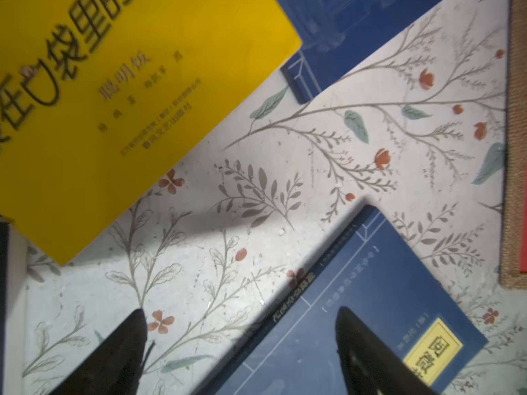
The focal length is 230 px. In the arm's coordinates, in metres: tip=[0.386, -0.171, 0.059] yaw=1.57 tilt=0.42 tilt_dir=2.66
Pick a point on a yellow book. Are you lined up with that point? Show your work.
Yellow book: pixel (70, 107)
Where the gripper would land: (225, 273)
Gap right in the picture ≈ -0.066 m
Gap up in the picture ≈ 0.082 m
Picture right, in the arm's axes = (cos(yaw), sin(yaw)) = (cos(1.57), sin(1.57)) = (0.001, 1.000)
Picture up, in the arm's axes = (-sin(yaw), cos(yaw)) = (-1.000, 0.001)
Move = gap right · picture right + gap up · picture up = -0.066 · (0.001, 1.000) + 0.082 · (-1.000, 0.001) = (-0.082, -0.066) m
Target = tip + move = (0.386, -0.171) + (-0.082, -0.066) = (0.304, -0.237) m
Length of the move = √((-0.082)² + (-0.066)²) = 0.105 m
Lined up (within 0.02 m)? 0.105 ≥ 0.02, so no
